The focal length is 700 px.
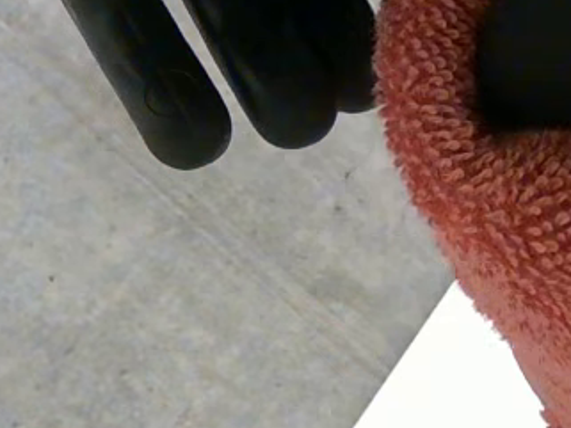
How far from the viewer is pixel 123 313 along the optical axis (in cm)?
68.4

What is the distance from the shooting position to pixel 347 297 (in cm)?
74.2

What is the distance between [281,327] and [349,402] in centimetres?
10.4

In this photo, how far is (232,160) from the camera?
73.4 centimetres

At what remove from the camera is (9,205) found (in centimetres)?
67.5

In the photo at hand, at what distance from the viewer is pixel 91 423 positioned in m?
0.66

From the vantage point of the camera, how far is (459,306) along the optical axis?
704 mm

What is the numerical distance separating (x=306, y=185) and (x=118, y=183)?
19.0 centimetres

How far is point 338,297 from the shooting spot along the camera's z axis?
74.0cm

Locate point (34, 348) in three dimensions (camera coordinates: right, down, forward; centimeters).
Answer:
(-22.0, 11.9, 66.2)

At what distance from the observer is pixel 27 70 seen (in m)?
0.70

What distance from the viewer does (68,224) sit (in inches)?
26.95

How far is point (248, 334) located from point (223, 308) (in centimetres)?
3.6

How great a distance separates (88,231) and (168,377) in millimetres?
156

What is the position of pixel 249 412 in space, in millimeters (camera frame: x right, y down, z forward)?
(-32, 191, 699)

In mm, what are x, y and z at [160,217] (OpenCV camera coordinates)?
(-120, 2, 707)

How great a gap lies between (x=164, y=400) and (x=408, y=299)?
26.7 centimetres
